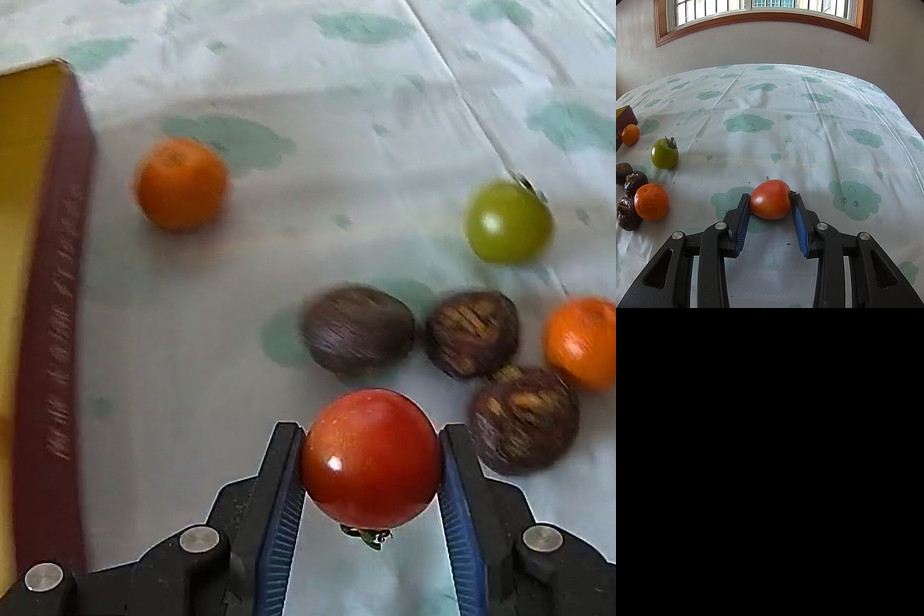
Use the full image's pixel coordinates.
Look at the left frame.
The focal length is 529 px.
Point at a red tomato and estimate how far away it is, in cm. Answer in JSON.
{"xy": [372, 457], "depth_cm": 10.2}
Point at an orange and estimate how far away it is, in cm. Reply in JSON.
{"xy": [592, 342], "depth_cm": 18.0}
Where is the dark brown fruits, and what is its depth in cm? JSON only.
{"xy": [475, 333], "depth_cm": 18.3}
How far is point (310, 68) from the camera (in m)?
0.286
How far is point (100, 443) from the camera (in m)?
0.166
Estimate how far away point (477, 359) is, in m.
0.182
